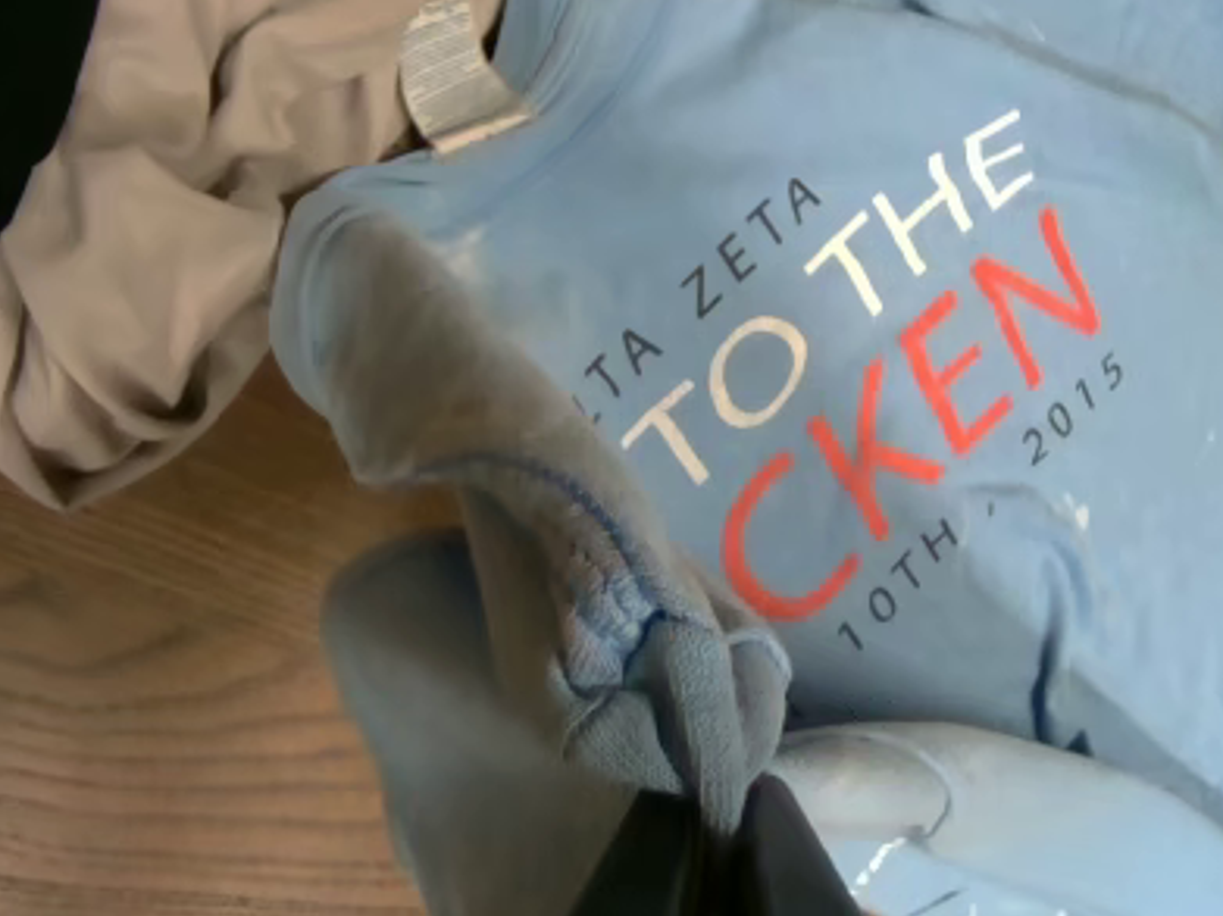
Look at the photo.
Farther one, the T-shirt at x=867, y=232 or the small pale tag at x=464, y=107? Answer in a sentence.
In this photo, of the T-shirt at x=867, y=232 and the small pale tag at x=464, y=107, the more distant one is the T-shirt.
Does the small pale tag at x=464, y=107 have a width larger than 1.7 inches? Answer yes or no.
no
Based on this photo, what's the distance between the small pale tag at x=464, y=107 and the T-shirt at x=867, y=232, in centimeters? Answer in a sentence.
Measured in 3D, the distance from the small pale tag at x=464, y=107 to the T-shirt at x=867, y=232 is 13.4 centimeters.
